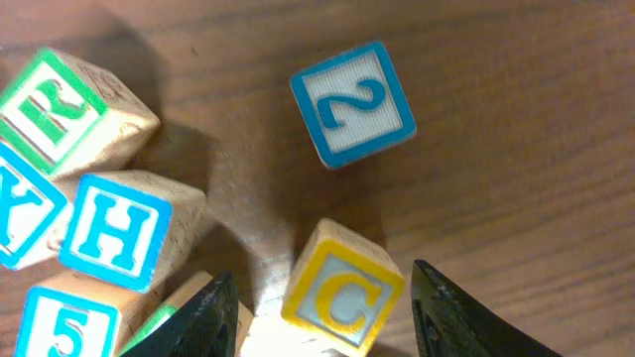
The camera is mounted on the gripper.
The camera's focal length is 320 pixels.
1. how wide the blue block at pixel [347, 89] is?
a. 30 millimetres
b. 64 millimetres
a. 30 millimetres
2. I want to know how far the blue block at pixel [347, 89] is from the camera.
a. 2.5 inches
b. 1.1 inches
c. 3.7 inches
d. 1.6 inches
c. 3.7 inches
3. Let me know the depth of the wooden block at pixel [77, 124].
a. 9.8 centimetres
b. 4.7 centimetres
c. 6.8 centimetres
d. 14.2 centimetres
a. 9.8 centimetres
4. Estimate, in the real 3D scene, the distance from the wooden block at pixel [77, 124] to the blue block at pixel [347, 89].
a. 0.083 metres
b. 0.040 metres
a. 0.083 metres
